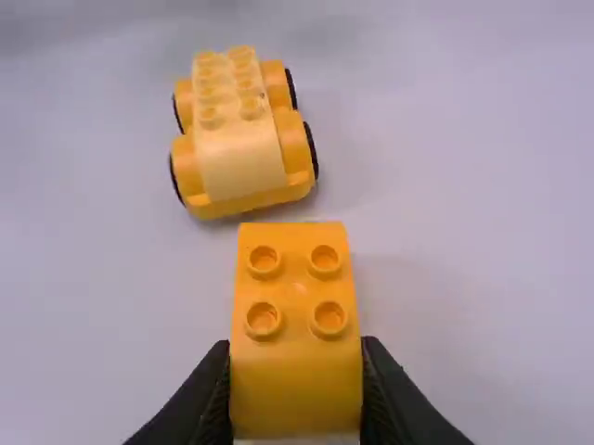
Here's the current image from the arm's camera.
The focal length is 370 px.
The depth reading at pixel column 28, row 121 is 23.6 cm.
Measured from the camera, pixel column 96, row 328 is 14.1 cm away.
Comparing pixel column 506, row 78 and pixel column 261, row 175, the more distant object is pixel column 506, row 78.
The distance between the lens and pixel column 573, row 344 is 11.8 cm.
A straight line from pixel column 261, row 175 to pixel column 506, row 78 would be 16.2 cm long.
